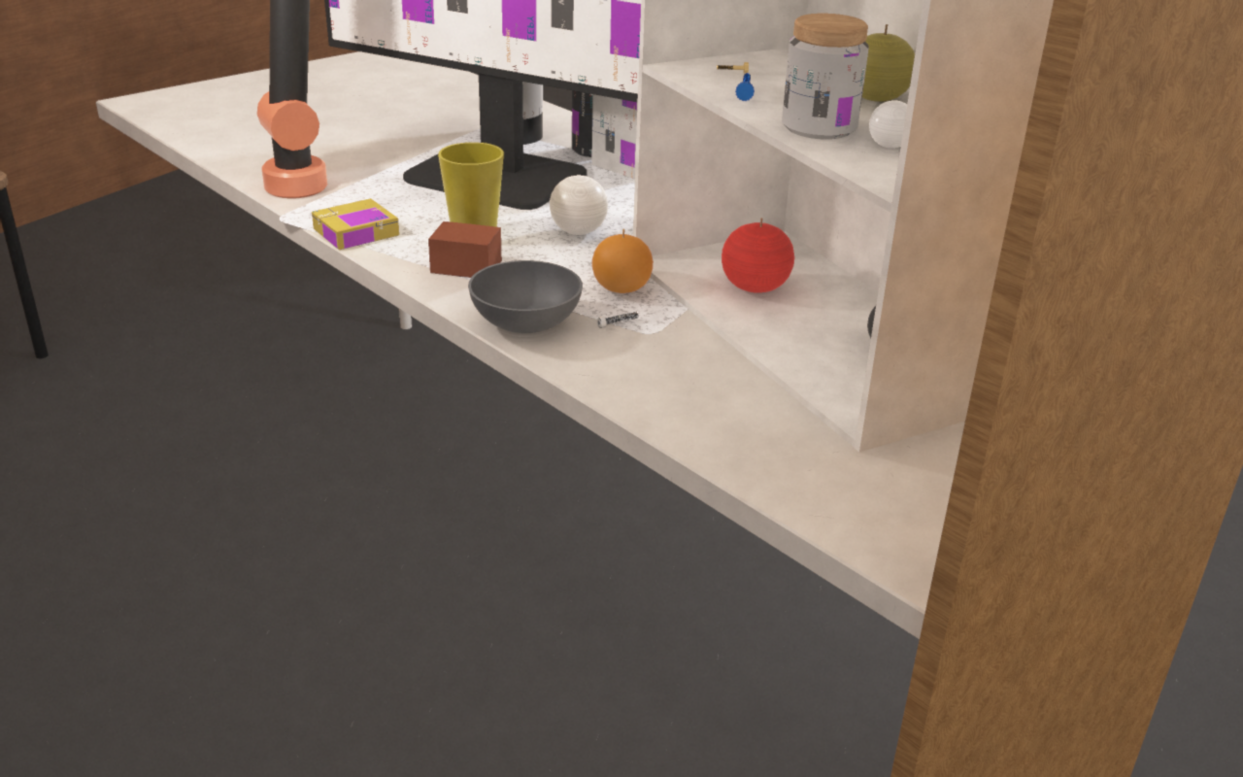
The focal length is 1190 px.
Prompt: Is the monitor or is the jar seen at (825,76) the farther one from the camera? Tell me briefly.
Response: That would be the monitor.

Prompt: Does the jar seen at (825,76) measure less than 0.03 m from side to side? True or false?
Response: False.

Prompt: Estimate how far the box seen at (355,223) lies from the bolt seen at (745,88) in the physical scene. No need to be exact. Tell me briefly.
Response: ~0.5 m

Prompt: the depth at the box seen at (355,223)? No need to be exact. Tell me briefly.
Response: Roughly 1.5 m.

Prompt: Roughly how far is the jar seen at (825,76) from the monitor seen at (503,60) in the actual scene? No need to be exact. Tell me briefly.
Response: Looks like 0.6 m.

